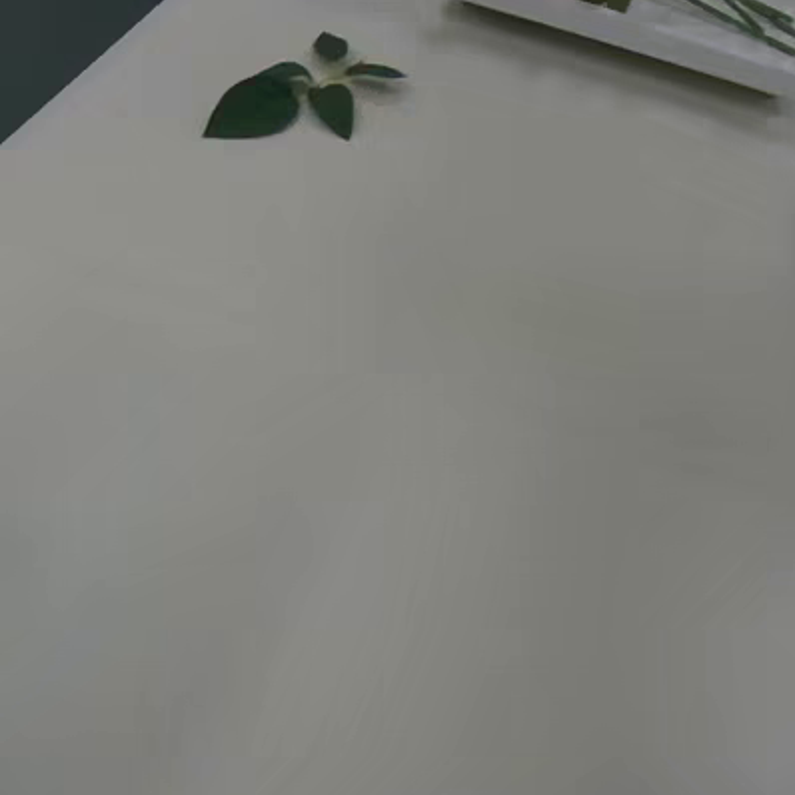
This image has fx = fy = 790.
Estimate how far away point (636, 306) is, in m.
0.515
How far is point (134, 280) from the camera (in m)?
0.460
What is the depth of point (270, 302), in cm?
46.7
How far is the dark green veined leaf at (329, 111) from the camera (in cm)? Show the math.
Actual size ≈ 2.9 cm
Opposite edges: (314, 111), (354, 111)
Size in the image = 354 - 314 = 40 px
Depth = focal length × actual size / size in the image = 790 × 2.9 / 40 = 57.3 cm
